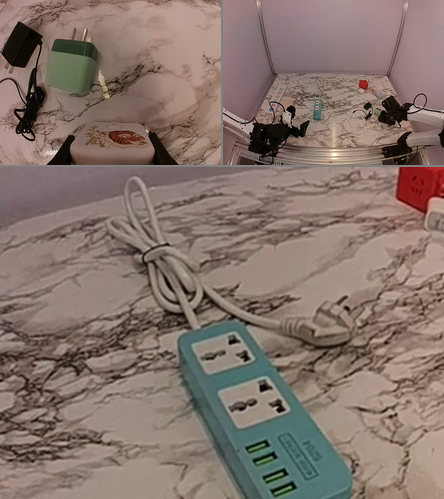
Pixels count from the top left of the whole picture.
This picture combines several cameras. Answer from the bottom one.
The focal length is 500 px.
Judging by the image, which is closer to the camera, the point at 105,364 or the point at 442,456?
the point at 442,456

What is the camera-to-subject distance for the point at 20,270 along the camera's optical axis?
50.4 centimetres

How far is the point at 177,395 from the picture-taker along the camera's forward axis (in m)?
0.342

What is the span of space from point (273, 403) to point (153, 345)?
0.131 m

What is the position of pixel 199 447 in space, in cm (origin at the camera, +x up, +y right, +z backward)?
(-7.1, -1.4, -30.5)

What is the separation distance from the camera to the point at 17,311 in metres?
0.441

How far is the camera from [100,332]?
40.7cm

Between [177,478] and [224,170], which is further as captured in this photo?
[224,170]

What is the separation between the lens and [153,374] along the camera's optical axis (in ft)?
1.185

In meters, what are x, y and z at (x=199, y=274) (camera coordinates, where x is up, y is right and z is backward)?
(0.054, -0.021, -0.468)

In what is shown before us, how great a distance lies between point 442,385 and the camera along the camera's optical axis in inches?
13.04

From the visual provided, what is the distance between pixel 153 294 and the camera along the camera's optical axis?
44.6 cm

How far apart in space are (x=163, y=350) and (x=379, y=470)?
18.4 centimetres

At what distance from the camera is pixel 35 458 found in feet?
0.999

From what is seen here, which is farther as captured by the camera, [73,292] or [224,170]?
[224,170]

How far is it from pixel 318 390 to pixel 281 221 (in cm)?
27.1

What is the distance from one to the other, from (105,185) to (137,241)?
0.224 m
